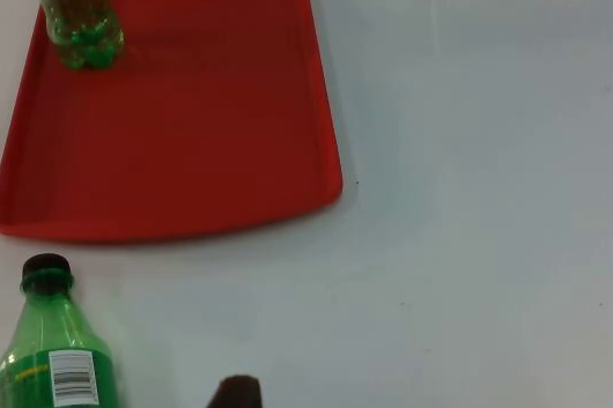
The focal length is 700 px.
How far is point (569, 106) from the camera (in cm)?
57.6
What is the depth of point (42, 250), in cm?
50.5
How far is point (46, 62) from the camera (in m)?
0.646
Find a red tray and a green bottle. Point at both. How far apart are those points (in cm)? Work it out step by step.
Red tray: at (191, 130), depth: about 57.8 cm
Green bottle: at (75, 2), depth: about 59.2 cm
Offset in the image plane: about 14.5 cm
Depth offset = 59.2 - 57.8 = 1.4 cm
Distance = sqrt(offset in the image plane^2 + depth offset^2) = sqrt(14.5^2 + 1.4^2) = 14.6 cm
